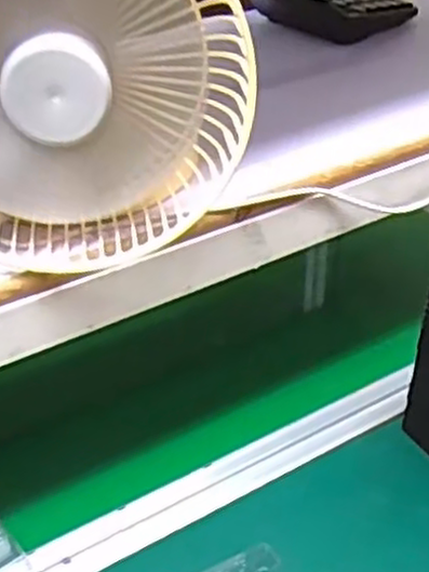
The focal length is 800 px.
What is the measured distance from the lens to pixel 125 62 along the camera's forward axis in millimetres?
451

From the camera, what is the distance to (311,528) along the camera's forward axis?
1.927 ft

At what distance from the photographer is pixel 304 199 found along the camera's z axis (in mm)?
556

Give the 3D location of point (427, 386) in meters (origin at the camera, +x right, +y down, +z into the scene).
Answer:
(0.169, 0.080, 0.630)

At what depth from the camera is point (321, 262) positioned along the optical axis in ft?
3.62

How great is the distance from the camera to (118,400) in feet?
3.11

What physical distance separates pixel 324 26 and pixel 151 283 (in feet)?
1.11

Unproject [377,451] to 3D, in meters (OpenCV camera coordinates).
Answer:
(0.136, 0.138, 0.659)

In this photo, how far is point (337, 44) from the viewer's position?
0.74m

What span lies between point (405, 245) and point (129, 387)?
1.474 feet

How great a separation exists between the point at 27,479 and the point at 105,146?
521mm

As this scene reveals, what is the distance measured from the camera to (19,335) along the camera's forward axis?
47.7 cm

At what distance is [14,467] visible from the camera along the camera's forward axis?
85.5 centimetres

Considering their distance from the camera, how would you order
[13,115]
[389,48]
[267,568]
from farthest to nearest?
[389,48]
[267,568]
[13,115]

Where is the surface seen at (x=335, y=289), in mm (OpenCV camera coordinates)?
(169, 5, 1127)

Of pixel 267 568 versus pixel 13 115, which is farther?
pixel 267 568

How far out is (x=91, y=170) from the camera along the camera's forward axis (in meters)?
0.47

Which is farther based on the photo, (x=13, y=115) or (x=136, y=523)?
(x=136, y=523)

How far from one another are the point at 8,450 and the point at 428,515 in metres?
0.46

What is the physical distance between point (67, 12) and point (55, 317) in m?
0.17

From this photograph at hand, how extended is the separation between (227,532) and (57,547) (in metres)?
0.13

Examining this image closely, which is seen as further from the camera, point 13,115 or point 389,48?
point 389,48

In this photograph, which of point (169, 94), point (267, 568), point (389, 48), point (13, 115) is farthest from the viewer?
point (389, 48)
